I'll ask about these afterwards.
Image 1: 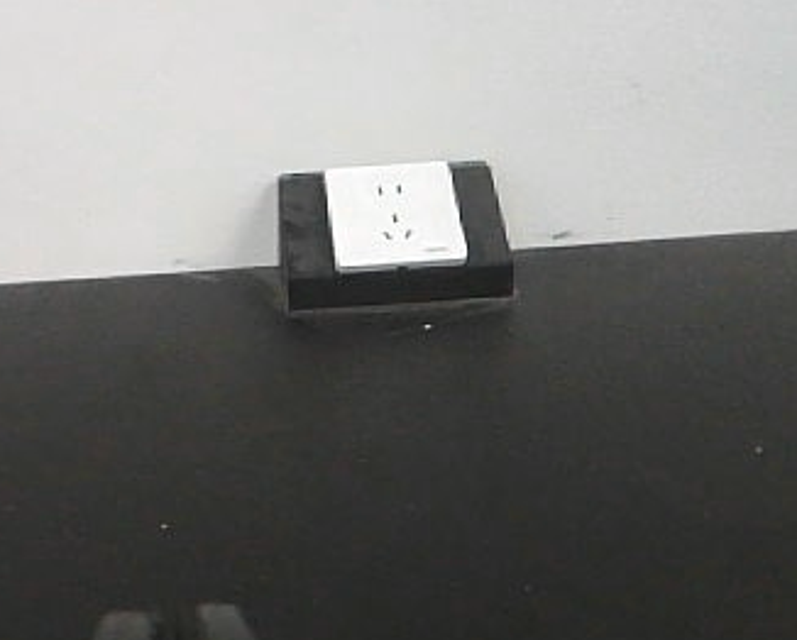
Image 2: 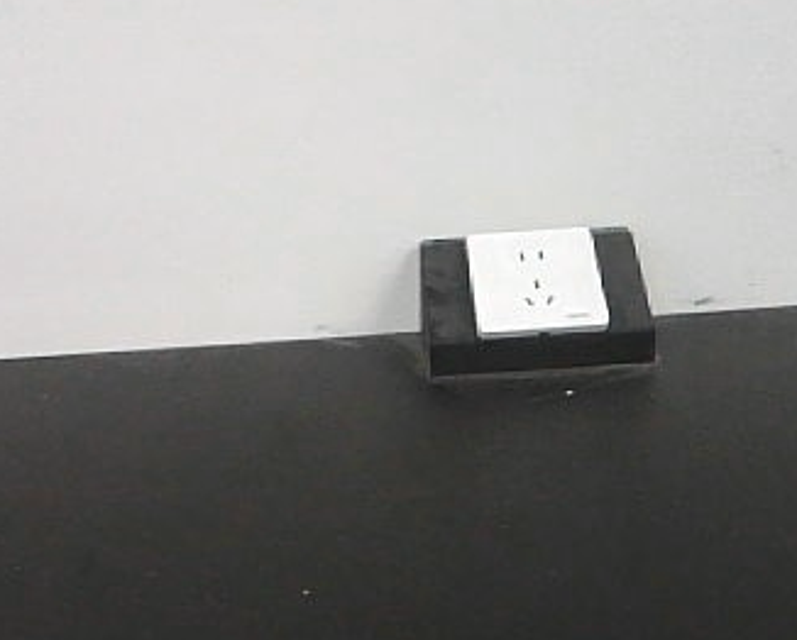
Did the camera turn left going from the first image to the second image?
yes
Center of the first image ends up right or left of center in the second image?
right
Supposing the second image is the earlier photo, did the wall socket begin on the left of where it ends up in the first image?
no
